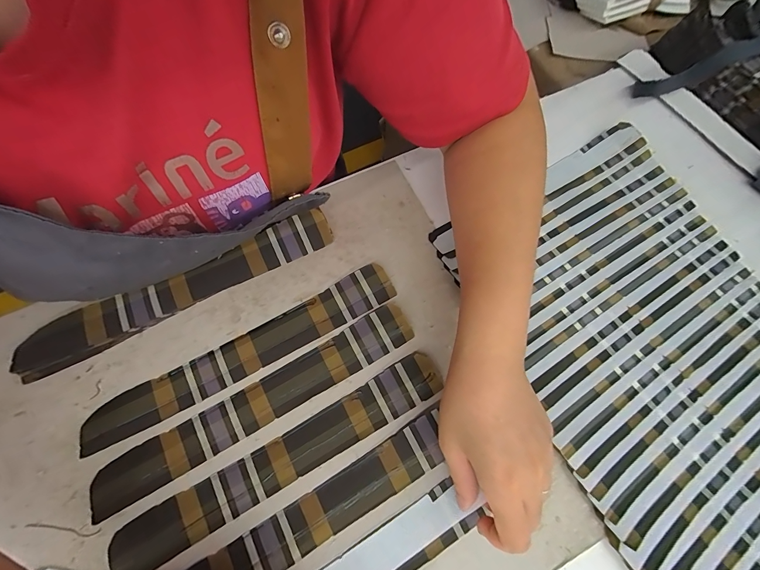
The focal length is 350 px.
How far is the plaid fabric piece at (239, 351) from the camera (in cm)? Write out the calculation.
Edge pixels: (79, 440), (387, 278)
Real span ≈ 29.0 cm
Span in the image = sqrt((387 - 79)^2 + (440 - 278)^2) = 348 px
Depth = focal length * real span / span in the image = 350 * 29.0 / 348 = 29.2 cm
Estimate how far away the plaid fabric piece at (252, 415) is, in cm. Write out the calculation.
Edge pixels: (91, 500), (405, 319)
Real span ≈ 29.0 cm
Span in the image = sqrt((405 - 91)^2 + (500 - 319)^2) = 362 px
Depth = focal length * real span / span in the image = 350 * 29.0 / 362 = 28.0 cm
